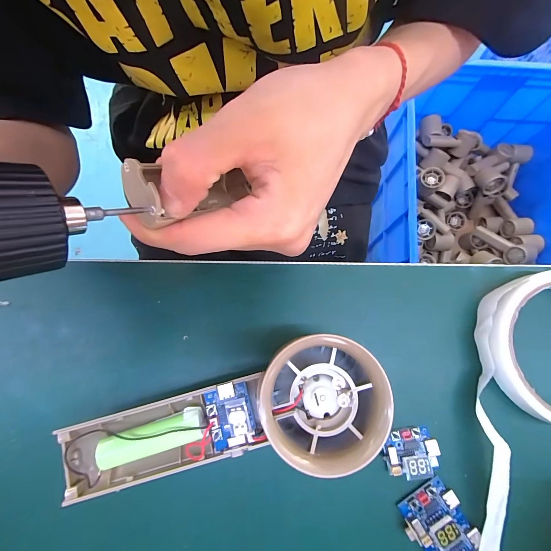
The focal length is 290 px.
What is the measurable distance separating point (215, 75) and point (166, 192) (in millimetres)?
169

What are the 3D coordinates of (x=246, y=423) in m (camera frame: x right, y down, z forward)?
(-0.014, 0.070, 0.140)

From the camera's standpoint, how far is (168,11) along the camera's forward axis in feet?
0.643

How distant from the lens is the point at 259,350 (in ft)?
0.632

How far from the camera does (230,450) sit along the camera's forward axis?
0.144 metres

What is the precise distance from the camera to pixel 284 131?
0.407 feet

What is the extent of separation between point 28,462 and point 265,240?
191 mm

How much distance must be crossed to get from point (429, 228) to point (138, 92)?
2.489 feet

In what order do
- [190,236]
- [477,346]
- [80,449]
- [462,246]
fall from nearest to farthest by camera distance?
1. [190,236]
2. [80,449]
3. [477,346]
4. [462,246]

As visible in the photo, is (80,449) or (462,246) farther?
(462,246)

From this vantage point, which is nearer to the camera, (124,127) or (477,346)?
(477,346)

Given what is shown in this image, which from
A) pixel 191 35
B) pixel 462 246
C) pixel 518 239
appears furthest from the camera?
pixel 462 246

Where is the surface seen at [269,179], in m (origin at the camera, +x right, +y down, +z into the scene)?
(-0.003, -0.042, 0.128)

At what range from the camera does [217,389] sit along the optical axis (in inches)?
5.94

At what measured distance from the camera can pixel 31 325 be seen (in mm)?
185

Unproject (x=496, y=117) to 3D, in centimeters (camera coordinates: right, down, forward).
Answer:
(58.9, -42.1, 78.4)

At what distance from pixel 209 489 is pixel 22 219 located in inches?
7.17

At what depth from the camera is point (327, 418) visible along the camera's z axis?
139 mm

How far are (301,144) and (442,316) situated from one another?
5.63 inches

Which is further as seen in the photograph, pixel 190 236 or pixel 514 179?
pixel 514 179

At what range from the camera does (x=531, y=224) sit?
803 millimetres

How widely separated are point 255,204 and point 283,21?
0.132 metres

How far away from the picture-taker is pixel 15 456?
17.1 centimetres
